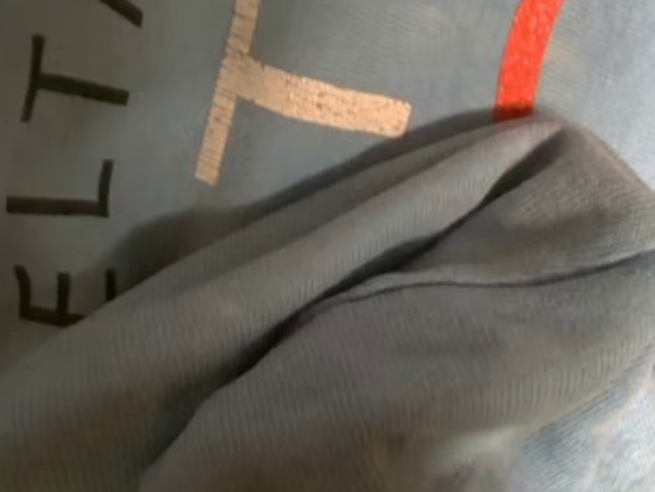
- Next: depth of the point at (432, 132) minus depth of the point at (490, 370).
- 2.2 centimetres.
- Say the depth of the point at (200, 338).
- 9.0 centimetres.
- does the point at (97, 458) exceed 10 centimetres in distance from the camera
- No.
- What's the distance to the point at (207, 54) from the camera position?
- 10.0 centimetres.
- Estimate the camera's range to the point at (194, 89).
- 10.1 centimetres.
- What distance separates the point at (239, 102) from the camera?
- 10.2 centimetres.
